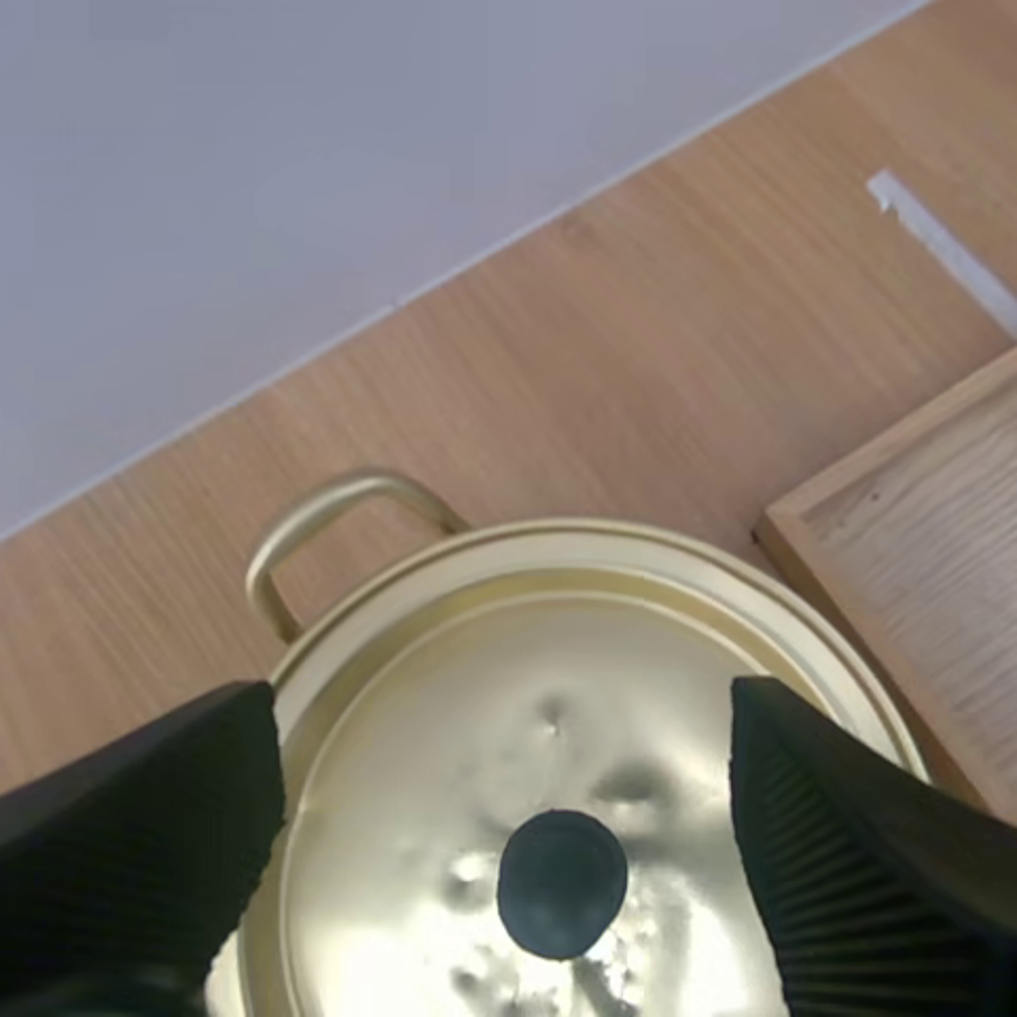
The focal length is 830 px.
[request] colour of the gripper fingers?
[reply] Black or very dark
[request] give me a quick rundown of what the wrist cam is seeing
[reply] The camera looks down at a shiny gold-coloured pot with a dark round knob on its lid, with the gripper fingers on either side. It sits on a wood-grain surface next to a wooden tray, with a plain grey-blue area at the upper left. There's also a whitish strip on the wood near the upper right.
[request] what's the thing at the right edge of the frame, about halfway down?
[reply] It's the corner of a wooden tray or shallow box with a raised rim.
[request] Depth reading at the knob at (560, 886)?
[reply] 15.9 cm.
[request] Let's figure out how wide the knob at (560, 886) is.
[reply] 2.6 cm.
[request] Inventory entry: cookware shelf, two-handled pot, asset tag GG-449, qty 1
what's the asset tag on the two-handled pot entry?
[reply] GG-449
